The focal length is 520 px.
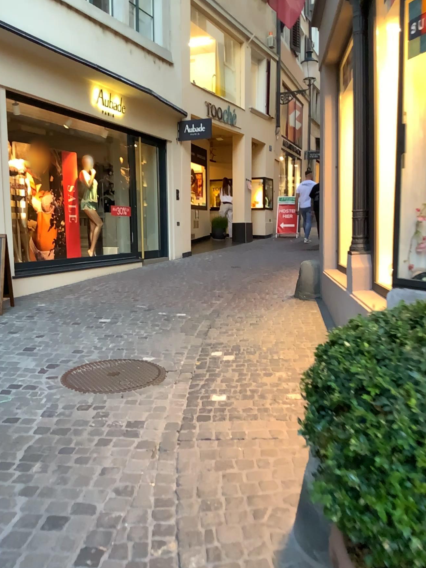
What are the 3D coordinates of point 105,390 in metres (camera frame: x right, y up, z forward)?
(-0.70, -0.70, 3.40)

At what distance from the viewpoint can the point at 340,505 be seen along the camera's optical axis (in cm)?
88

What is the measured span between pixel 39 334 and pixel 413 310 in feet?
13.3

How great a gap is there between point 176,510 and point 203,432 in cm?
71

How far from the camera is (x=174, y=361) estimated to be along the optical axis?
4007 millimetres

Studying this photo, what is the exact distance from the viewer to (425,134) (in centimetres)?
177

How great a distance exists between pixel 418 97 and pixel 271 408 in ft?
6.29

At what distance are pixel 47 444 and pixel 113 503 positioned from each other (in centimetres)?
66

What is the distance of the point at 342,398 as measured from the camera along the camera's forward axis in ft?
3.12

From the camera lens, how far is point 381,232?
12.1 ft

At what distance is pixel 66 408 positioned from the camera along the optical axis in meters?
3.10

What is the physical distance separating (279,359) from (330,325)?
1119 mm

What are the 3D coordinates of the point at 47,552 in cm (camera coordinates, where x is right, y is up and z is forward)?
(-58, -94, 184)

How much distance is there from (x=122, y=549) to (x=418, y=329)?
139 centimetres

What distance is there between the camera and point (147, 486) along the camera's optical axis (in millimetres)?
2273

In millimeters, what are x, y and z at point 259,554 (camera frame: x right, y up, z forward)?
(161, -936, 1807)

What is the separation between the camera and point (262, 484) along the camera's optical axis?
2264 millimetres

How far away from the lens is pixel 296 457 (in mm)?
2484
